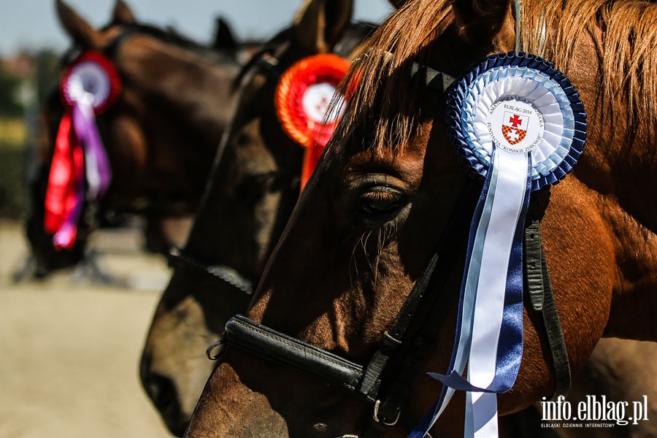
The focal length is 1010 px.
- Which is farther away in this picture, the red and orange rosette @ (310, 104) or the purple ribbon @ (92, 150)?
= purple ribbon
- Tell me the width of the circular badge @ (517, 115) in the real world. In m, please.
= 0.155
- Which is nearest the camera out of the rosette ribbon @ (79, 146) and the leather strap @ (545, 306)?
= leather strap
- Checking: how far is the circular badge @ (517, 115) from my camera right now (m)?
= 1.102
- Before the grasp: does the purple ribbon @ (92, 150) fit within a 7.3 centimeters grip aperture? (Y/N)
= Y.
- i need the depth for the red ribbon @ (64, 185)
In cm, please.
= 211.3
